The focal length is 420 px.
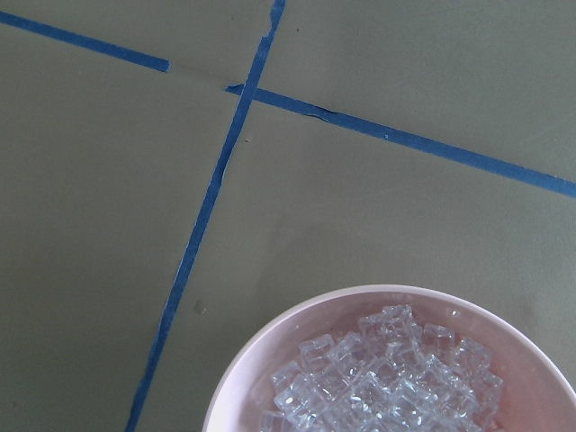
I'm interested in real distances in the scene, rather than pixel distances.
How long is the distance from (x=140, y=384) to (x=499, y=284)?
285 mm

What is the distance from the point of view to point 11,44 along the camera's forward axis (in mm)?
366

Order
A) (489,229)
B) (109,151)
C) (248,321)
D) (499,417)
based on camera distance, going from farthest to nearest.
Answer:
(109,151) > (248,321) > (489,229) > (499,417)

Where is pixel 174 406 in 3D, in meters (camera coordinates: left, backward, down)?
(0.091, -0.328, 0.151)

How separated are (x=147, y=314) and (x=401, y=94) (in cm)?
26.4

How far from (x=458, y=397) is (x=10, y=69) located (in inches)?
17.28

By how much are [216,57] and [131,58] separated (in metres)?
0.074

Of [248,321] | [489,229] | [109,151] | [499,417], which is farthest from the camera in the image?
[109,151]

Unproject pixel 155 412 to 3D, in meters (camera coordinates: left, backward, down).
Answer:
(0.106, -0.330, 0.157)

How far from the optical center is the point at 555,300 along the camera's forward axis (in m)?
0.293

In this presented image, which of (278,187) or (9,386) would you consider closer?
(278,187)

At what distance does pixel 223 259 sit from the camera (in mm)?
329

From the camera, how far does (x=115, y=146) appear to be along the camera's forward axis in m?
0.347

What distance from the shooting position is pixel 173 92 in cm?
34.1

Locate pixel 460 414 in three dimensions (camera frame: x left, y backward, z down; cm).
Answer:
(-10.6, -25.6, 12.3)

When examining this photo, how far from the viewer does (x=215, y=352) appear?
32.6cm

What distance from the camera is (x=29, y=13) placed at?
36.5 cm

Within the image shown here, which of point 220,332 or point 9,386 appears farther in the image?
point 9,386

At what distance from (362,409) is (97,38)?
0.356m

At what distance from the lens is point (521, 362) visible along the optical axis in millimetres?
224

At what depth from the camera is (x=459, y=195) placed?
305 mm

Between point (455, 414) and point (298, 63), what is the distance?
0.270 metres
